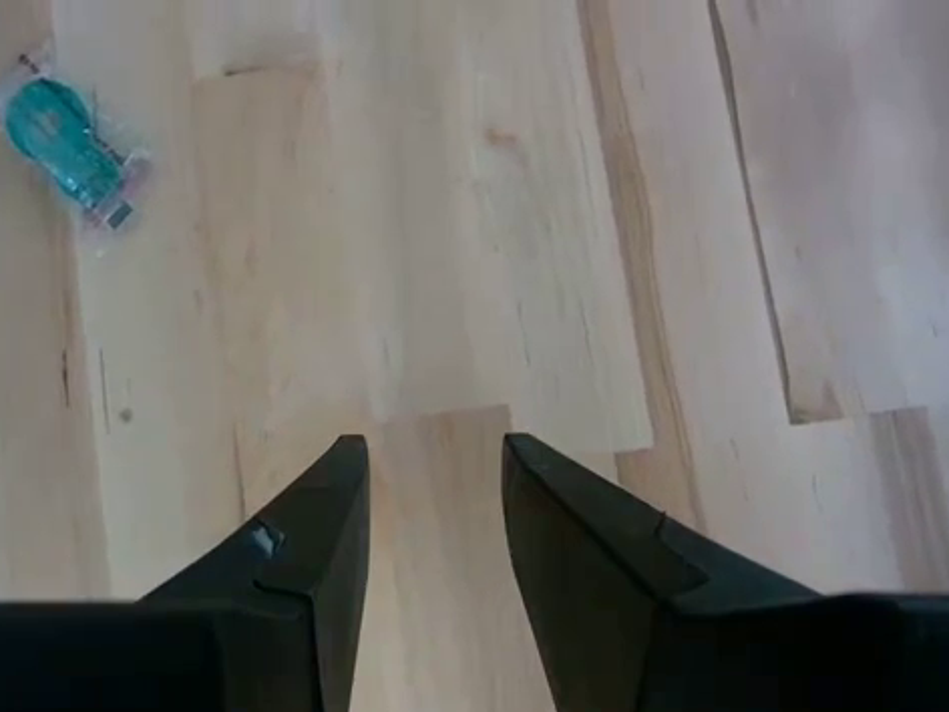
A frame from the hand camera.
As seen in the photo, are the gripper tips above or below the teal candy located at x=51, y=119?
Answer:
below
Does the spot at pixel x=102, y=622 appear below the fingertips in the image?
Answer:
yes
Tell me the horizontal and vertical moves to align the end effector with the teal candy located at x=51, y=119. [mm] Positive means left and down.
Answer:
[119, -54]
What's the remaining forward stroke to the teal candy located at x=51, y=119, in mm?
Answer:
124
